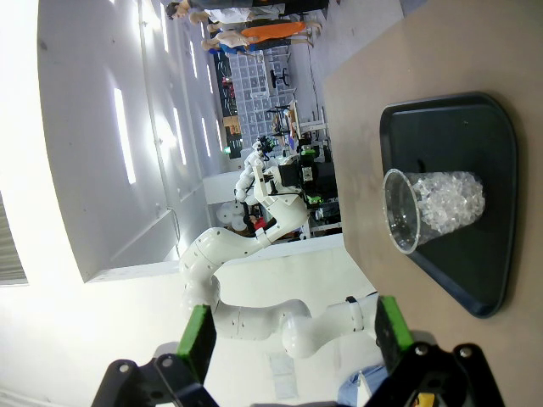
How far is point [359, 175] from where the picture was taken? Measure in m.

The camera is 0.76m from point [359, 175].

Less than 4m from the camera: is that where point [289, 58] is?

no

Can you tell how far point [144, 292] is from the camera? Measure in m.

Maybe 2.00m.

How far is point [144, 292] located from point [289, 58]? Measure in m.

About 5.65m, straight-line.

